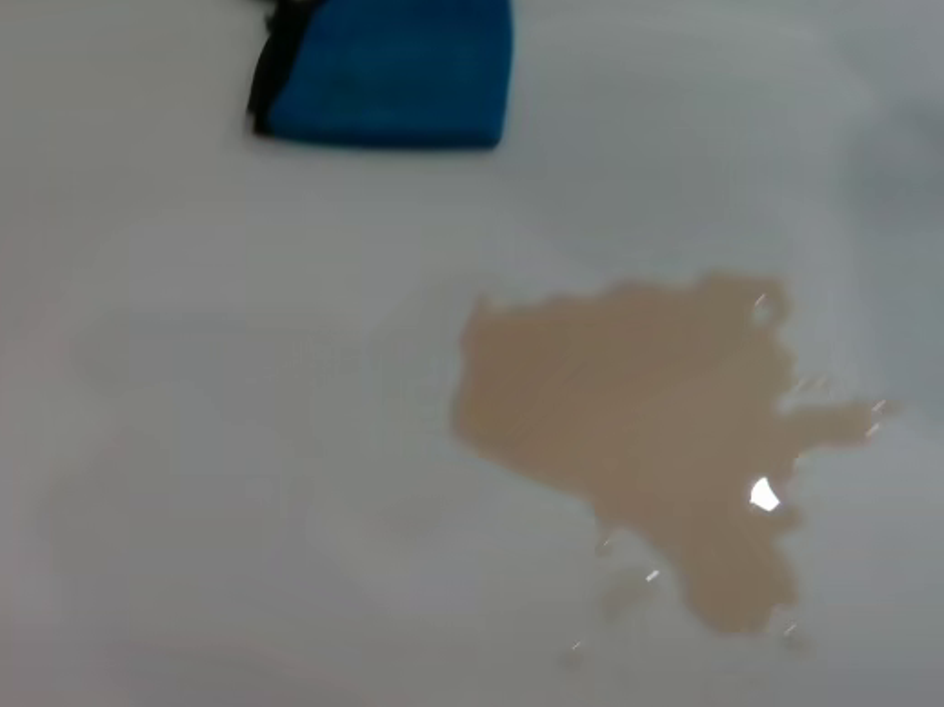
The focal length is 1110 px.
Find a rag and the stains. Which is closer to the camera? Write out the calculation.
Rag: at (390, 68), depth ≈ 51.3 cm
Stains: at (635, 420), depth ≈ 40.7 cm
Depths: 40.7 < 51.3
Closer to the camera: stains
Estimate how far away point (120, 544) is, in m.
0.393
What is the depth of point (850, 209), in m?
0.455
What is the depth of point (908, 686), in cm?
34.6
